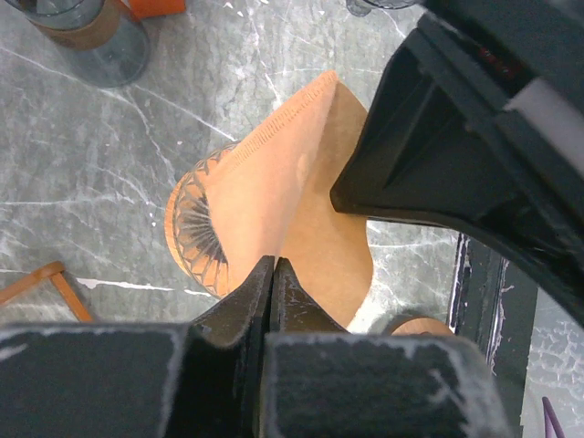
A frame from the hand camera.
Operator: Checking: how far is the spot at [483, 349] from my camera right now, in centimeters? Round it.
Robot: 45 centimeters or so.
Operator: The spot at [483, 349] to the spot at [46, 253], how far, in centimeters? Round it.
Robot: I'd say 52 centimeters.
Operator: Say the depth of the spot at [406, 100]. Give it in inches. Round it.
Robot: Approximately 5 inches.
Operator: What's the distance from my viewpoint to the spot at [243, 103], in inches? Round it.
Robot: Its depth is about 16 inches.
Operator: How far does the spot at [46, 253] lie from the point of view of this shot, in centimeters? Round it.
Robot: 37 centimeters.
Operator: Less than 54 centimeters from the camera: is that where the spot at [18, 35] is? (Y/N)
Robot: Y
